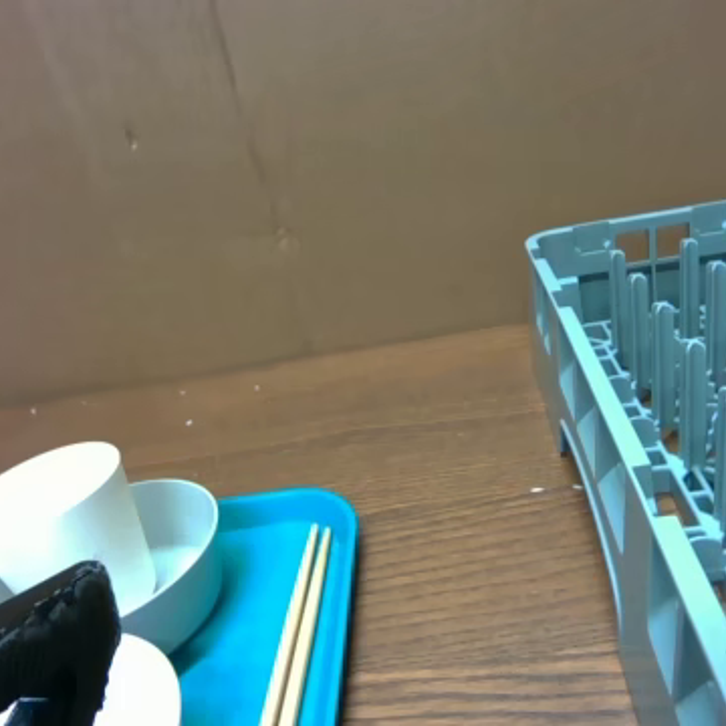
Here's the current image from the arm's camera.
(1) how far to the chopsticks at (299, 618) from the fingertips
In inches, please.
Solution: 10.5
